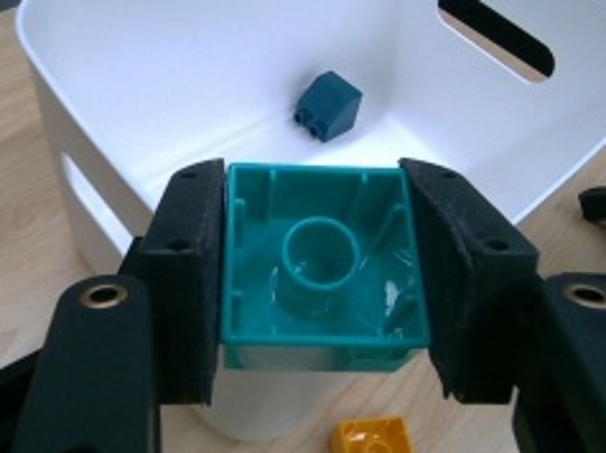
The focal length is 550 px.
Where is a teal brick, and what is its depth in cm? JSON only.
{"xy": [322, 265], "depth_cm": 10.0}
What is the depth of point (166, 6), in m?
0.26
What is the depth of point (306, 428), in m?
0.27
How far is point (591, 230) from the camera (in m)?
0.38
